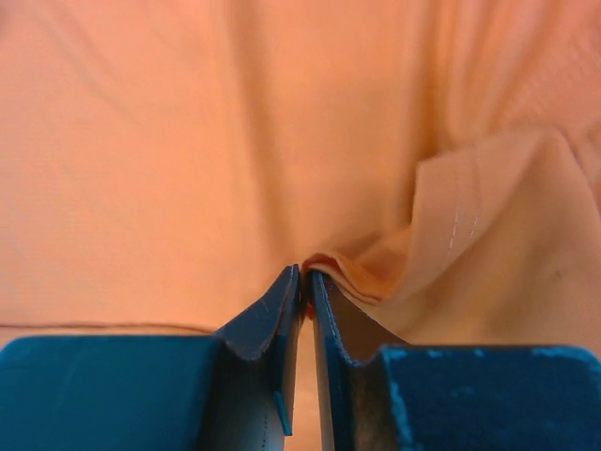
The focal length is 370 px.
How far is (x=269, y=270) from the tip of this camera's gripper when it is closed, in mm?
44

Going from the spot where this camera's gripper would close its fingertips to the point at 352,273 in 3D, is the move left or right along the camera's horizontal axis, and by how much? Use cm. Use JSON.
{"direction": "right", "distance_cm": 2.0}

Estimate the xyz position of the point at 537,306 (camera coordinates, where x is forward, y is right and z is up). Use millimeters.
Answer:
(138, 87, -29)

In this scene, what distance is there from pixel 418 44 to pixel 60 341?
0.144m

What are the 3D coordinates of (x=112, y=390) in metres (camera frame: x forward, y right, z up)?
(0.031, -0.017, -0.014)

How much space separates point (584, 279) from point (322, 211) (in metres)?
0.103

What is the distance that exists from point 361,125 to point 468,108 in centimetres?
4.1

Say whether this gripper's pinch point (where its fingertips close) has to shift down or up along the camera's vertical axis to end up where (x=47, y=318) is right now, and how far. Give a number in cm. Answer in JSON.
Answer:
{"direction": "down", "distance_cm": 4.9}

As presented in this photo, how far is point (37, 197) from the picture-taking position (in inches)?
9.69

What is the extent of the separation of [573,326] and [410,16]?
0.129 m

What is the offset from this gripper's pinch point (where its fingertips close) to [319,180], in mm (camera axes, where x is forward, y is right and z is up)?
(17, 7, 40)

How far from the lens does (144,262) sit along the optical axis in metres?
0.223

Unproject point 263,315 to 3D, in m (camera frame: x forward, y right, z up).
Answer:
(0.099, -0.012, -0.022)

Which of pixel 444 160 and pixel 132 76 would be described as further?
pixel 132 76

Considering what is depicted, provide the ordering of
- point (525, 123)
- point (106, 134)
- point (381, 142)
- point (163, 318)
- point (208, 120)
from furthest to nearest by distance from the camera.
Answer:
point (163, 318) > point (106, 134) > point (208, 120) > point (381, 142) > point (525, 123)

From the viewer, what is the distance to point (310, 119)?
0.160m

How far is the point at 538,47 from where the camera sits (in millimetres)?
123

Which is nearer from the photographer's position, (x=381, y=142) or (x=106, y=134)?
(x=381, y=142)

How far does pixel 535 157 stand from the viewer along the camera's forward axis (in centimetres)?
12.4

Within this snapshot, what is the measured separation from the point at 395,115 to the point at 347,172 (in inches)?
1.20

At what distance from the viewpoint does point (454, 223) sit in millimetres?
135

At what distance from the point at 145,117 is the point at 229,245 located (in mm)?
81

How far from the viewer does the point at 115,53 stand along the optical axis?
0.620ft

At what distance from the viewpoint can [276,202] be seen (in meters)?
0.177

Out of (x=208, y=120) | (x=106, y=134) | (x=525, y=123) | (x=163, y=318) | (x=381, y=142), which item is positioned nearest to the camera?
(x=525, y=123)

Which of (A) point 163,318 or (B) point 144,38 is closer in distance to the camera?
(B) point 144,38

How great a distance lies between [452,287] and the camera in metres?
0.149
